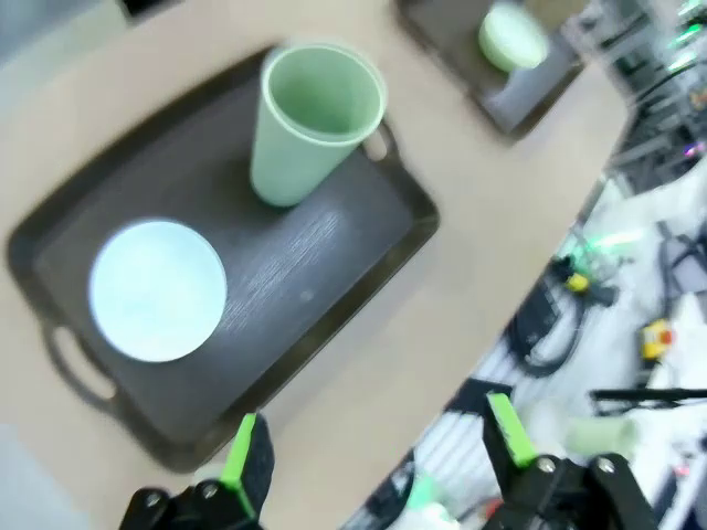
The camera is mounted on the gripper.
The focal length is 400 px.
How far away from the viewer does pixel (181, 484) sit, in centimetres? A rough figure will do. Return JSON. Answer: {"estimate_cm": 33}
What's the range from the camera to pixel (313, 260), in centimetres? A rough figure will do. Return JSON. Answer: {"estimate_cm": 42}
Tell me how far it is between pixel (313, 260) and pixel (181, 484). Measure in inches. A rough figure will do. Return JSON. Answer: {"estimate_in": 11}
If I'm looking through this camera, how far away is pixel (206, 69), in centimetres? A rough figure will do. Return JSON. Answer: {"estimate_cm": 39}
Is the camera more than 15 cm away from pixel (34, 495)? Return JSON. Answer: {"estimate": true}
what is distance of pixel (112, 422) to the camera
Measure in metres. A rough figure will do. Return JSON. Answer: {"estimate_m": 0.31}
